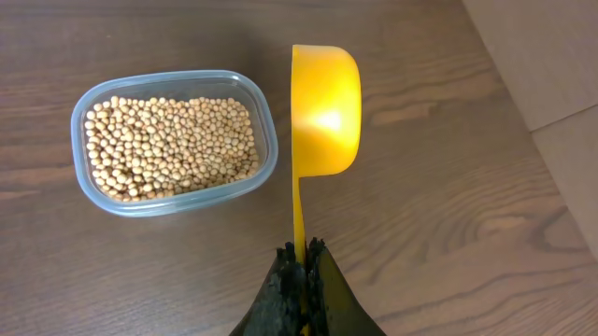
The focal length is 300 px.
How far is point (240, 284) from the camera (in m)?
0.300
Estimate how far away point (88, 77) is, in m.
0.319
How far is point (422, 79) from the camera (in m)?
0.458
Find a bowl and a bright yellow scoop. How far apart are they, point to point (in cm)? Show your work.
Bowl: pixel (181, 85), depth ≈ 27.5 cm
Bright yellow scoop: pixel (334, 117), depth ≈ 12.0 cm
Offset across the image ≈ 13.1 cm
Depth offset = 27.5 - 12.0 = 15.5 cm
Total distance = sqrt(offset across the image^2 + depth offset^2) = sqrt(13.1^2 + 15.5^2) = 20.3 cm
